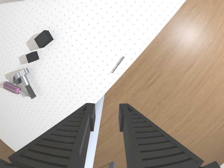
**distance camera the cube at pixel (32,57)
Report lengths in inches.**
10.9 in

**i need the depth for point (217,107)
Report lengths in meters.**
1.332 m

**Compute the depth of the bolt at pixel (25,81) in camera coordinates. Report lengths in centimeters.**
29.7 cm

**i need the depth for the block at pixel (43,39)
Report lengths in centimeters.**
26.3 cm

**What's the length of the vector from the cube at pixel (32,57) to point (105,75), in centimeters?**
20.6 cm

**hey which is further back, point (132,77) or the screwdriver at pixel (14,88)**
point (132,77)

